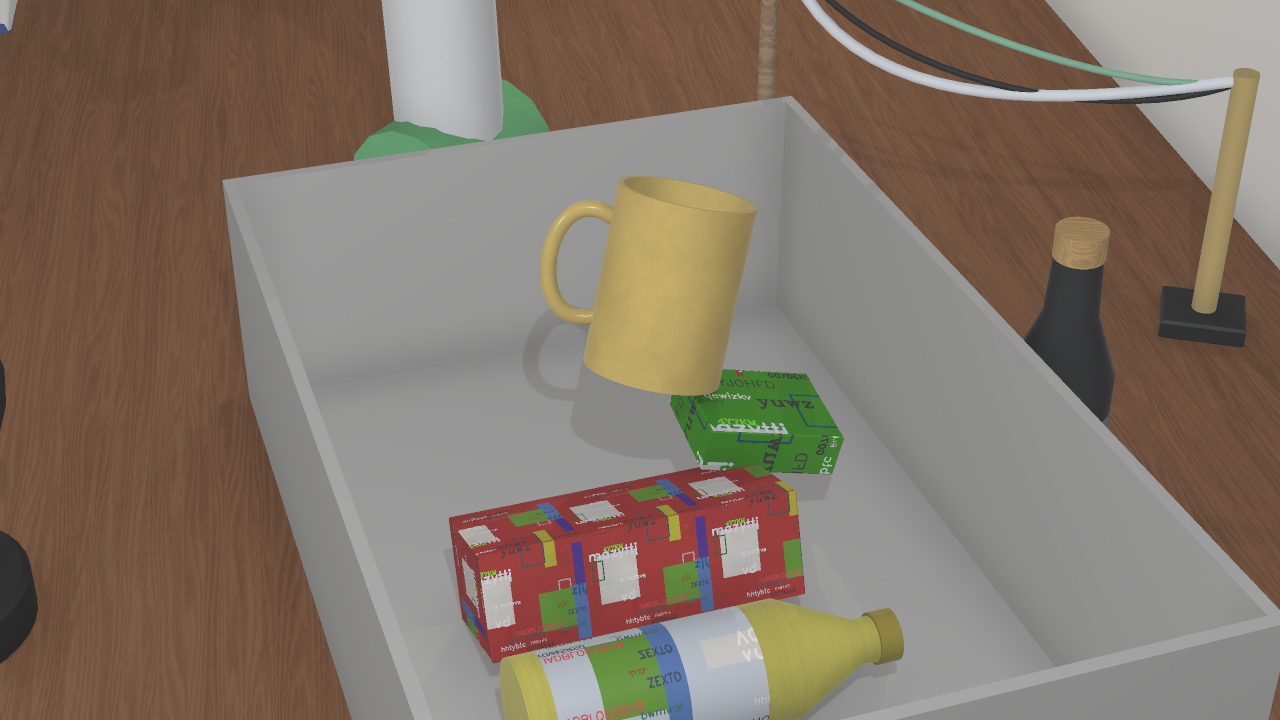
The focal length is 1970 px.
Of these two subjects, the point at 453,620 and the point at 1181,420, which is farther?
the point at 1181,420

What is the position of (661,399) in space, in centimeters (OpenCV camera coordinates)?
(1.5, 2.7, 136.8)

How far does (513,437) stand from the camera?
132.9 cm

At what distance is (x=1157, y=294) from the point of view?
1.50m

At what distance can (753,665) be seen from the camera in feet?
3.44

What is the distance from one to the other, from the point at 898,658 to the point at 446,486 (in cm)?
33.6

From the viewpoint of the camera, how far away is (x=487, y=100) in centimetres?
139.4

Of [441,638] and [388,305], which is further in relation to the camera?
[388,305]

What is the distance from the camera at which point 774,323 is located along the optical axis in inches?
57.17

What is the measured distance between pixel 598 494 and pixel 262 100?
754mm

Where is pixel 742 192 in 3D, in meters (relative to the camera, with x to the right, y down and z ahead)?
(0.073, -0.120, 1.411)

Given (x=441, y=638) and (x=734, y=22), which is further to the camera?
(x=734, y=22)

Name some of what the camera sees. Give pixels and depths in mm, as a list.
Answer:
- bottle (701, 666): 1044 mm

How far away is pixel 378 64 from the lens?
184.2 centimetres

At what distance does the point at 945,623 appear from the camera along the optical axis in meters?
1.17

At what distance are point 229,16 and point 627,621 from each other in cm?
102.8

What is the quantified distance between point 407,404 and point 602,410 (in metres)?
0.14

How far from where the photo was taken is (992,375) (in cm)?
114.9
